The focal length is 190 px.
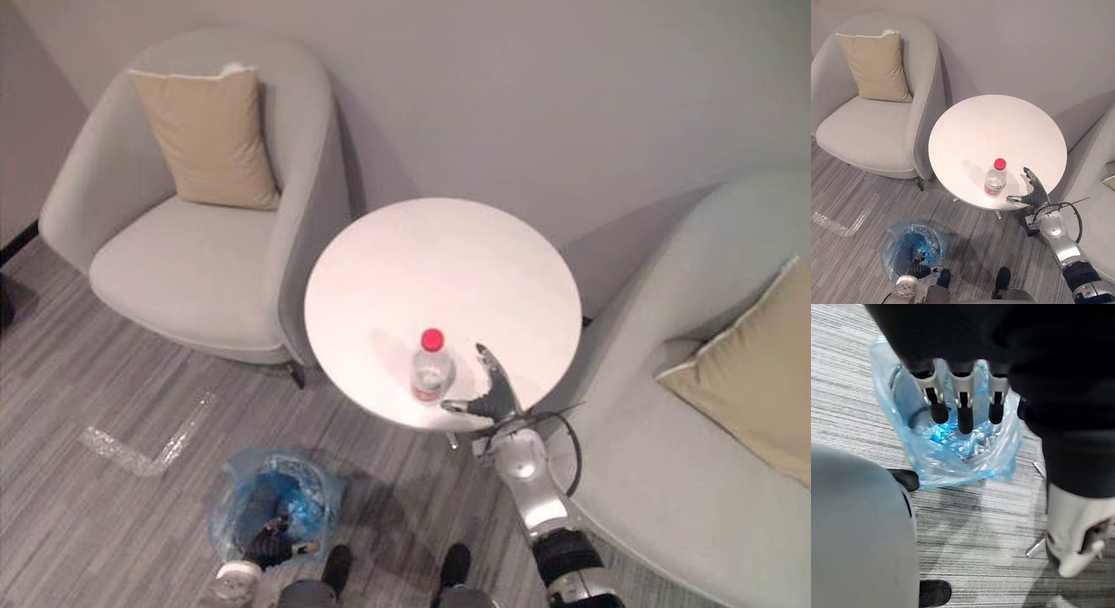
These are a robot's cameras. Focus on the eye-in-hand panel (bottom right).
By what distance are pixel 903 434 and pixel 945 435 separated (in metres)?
0.285

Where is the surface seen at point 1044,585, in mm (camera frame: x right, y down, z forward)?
(277, 436, 606)

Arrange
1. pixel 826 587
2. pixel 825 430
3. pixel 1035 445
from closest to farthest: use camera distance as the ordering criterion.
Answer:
pixel 826 587
pixel 825 430
pixel 1035 445

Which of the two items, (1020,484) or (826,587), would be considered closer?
(826,587)

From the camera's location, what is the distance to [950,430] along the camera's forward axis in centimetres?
56.5

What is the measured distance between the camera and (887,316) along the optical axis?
2.42 inches

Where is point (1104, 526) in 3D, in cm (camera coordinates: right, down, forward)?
(4.6, 2.3, 5.6)

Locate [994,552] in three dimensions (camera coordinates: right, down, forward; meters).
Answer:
(0.101, 0.304, 0.584)

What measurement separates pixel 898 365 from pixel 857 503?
261 millimetres

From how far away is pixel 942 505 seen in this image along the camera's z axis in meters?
0.567

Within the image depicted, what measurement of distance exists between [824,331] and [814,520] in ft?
2.106

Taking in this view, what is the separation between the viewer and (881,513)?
6.24 inches

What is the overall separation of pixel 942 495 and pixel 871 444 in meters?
0.236

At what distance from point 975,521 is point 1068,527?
55.1cm

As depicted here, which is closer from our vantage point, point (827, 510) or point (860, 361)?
point (827, 510)

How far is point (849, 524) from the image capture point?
130 millimetres

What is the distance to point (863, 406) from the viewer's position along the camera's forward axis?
55.3 centimetres

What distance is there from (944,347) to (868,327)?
665mm

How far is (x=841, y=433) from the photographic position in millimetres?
532

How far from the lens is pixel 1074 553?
0.065m

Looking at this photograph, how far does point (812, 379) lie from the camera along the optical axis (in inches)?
21.09

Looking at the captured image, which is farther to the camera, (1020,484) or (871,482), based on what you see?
(1020,484)

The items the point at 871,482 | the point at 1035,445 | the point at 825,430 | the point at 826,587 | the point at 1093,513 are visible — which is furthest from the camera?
the point at 1035,445
